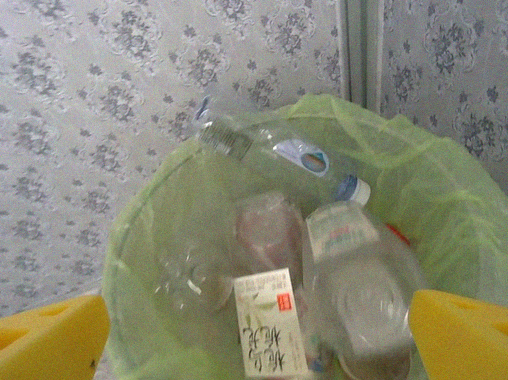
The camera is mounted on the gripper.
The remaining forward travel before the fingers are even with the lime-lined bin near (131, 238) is 0.138m.
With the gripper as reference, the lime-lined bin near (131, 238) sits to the left.
